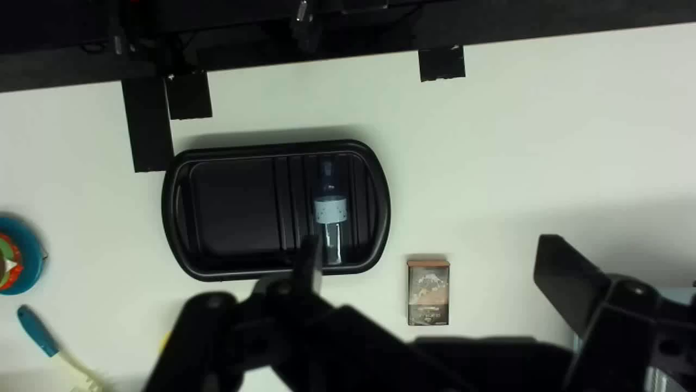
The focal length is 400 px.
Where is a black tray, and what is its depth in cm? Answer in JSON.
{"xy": [237, 191], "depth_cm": 47.2}
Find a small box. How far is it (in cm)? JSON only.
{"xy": [428, 271], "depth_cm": 47.0}
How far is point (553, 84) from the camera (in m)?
0.44
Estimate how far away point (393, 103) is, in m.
0.45
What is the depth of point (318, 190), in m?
0.45
